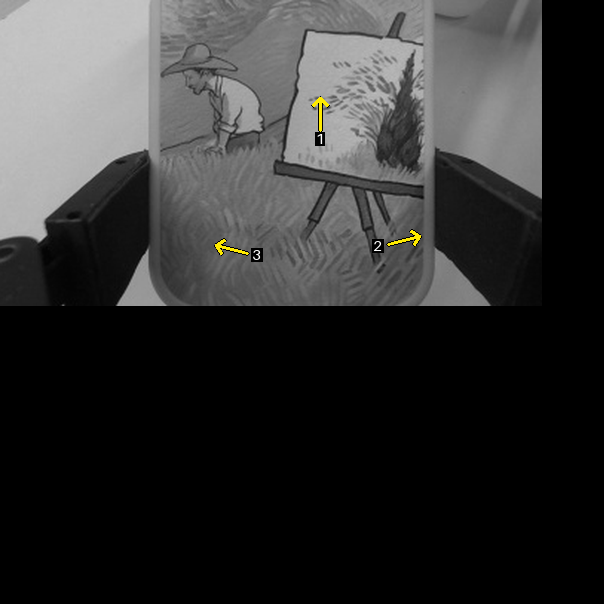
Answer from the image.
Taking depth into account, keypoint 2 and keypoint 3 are fifty-one millimetres apart.
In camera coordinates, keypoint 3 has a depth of eighty millimetres.
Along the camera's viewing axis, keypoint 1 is eighty-one millimetres out.
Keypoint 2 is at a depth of eighty-three millimetres.
